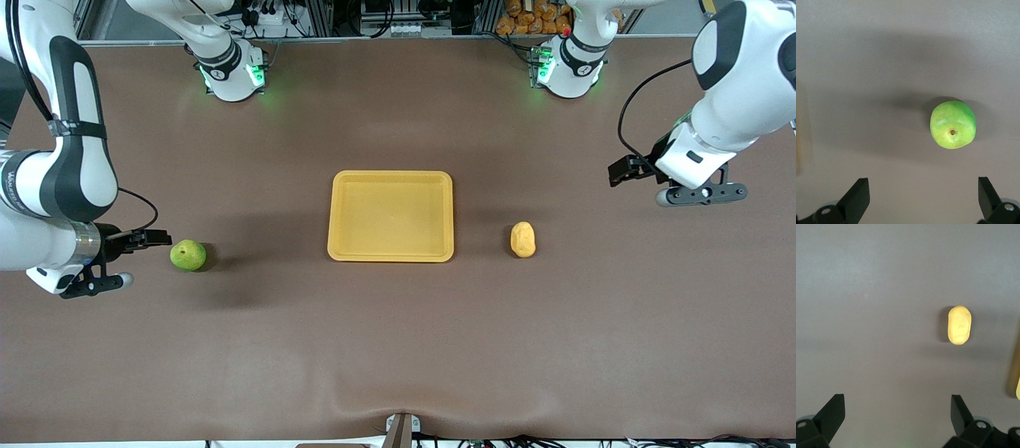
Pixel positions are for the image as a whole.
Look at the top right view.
Estimate how far from the lens the apple located at (952, 124) is. Reply in plain English.

Approximately 29.4 cm.

the apple located at (952, 124) how wide
Reply in plain English.

Just about 7.6 cm.

